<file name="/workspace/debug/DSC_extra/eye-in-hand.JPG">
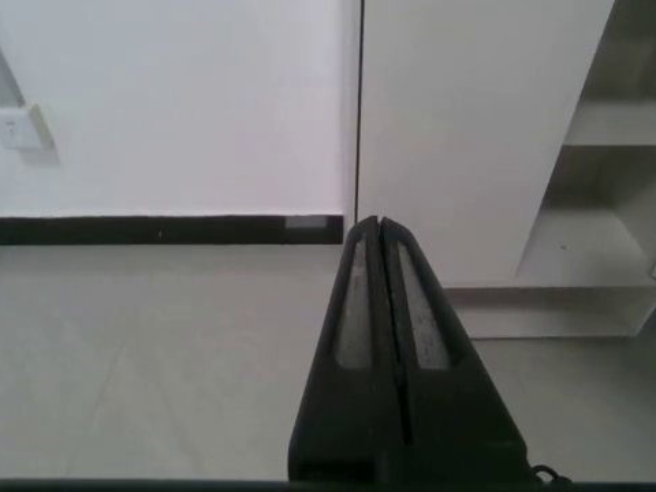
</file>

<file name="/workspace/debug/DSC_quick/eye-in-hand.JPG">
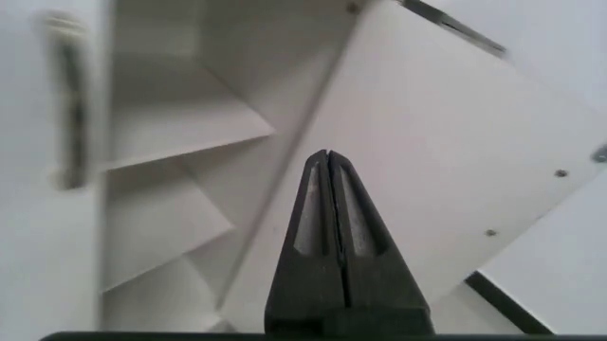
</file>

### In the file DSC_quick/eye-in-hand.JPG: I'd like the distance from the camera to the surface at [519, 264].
about 97.1 centimeters

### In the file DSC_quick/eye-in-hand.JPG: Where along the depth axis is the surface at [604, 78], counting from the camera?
about 76.4 centimeters

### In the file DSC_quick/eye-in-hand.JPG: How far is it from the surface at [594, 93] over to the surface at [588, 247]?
about 42.6 centimeters

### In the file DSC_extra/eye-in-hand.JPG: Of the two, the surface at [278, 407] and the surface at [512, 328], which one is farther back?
the surface at [512, 328]

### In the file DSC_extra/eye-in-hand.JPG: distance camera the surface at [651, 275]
about 59.5 centimeters

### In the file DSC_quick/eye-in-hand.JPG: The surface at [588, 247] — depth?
about 86.0 centimeters

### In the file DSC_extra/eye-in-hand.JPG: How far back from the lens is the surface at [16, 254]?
about 81.7 centimeters

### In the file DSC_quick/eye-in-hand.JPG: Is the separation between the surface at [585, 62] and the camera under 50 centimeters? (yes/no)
no

